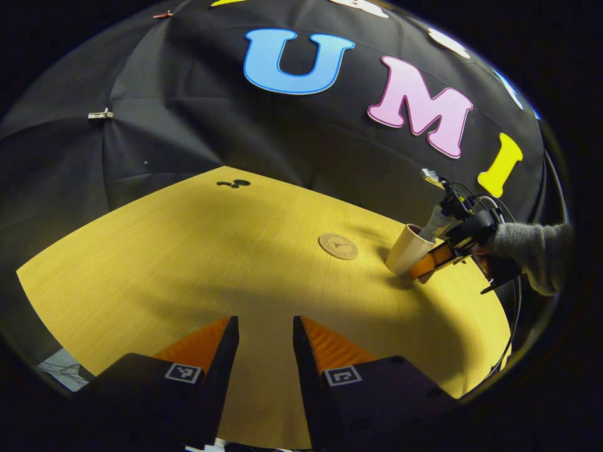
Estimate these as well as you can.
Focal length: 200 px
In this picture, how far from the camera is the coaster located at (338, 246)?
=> 422 mm
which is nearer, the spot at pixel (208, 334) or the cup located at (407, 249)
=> the spot at pixel (208, 334)
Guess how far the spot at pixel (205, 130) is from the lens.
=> 576 mm
